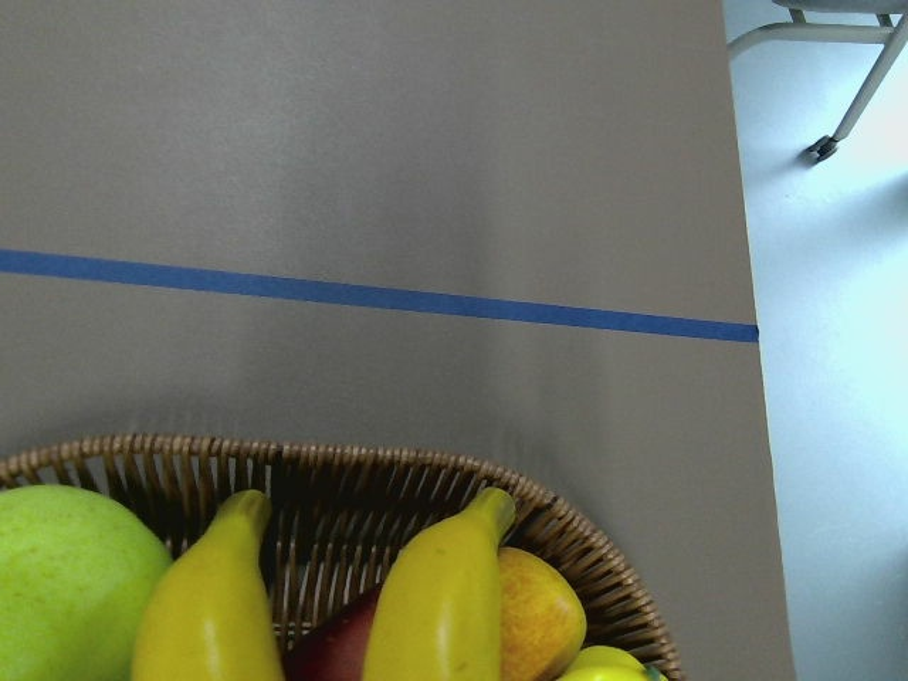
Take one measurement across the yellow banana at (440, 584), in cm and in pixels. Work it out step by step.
True span ≈ 3.4 cm
Edge pixels: (386, 580), (500, 590)
Span in the image = √((500 - 386)² + (590 - 580)²) = 114 px
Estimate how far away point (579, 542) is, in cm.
25.5
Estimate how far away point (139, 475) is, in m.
0.23
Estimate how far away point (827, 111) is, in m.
1.61
